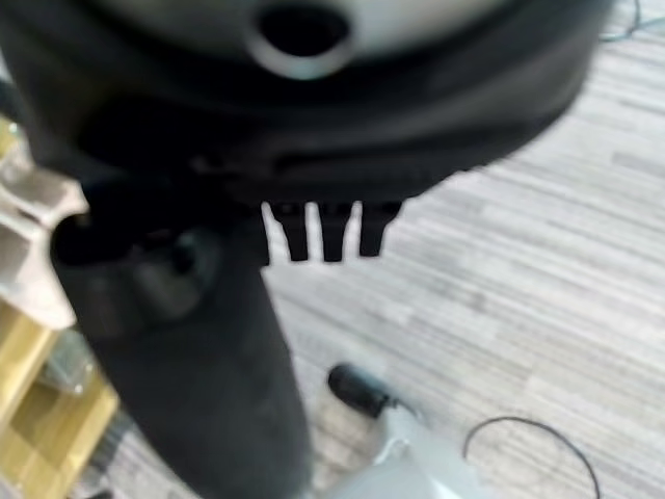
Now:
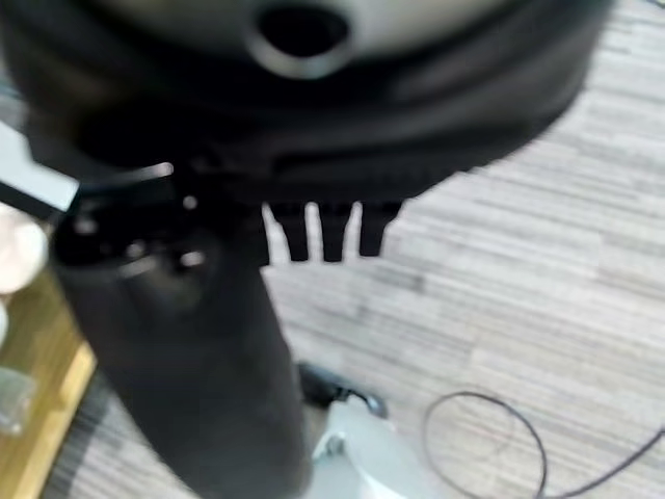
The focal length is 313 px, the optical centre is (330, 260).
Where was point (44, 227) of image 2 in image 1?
hidden
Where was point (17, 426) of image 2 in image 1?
[78, 387]
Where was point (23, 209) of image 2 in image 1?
hidden
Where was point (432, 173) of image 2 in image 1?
on the gripper
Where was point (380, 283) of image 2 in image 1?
[436, 295]
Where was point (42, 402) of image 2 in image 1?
hidden
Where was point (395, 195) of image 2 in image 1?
on the gripper
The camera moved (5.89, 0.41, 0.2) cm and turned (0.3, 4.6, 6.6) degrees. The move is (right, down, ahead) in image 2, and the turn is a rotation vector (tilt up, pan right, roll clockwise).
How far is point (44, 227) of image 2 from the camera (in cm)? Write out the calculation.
In image 1: hidden, so can't triangulate
Depth ≈ 35.6 cm
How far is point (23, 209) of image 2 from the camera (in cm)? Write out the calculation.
In image 1: hidden, so can't triangulate
Depth ≈ 33.4 cm
